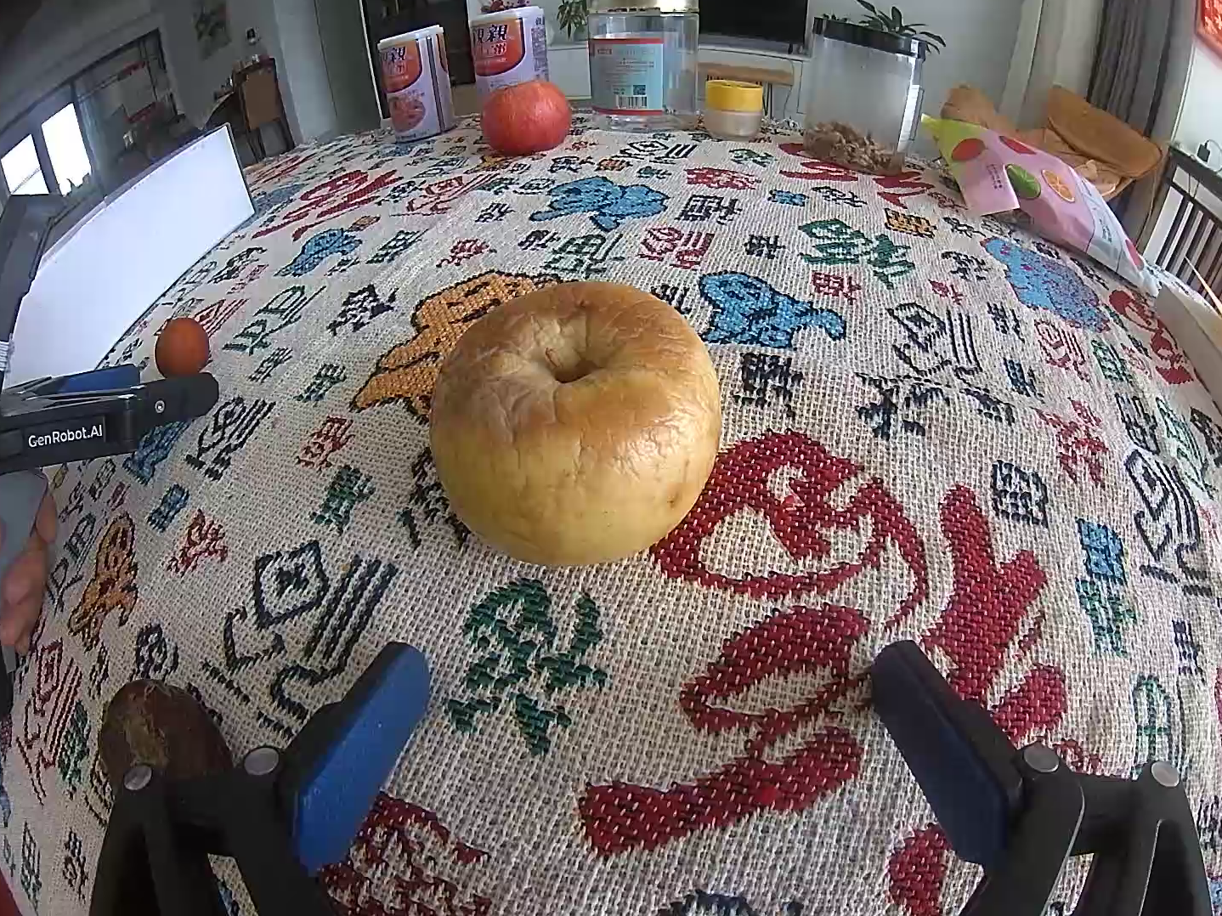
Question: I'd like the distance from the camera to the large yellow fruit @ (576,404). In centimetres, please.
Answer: 9.5 centimetres

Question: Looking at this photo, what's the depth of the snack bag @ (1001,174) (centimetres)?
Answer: 24.0 centimetres

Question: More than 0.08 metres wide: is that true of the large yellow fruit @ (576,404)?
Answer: No

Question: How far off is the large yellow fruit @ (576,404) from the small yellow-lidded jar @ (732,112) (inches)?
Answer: 14.3 inches

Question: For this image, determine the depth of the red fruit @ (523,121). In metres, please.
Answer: 0.292 metres

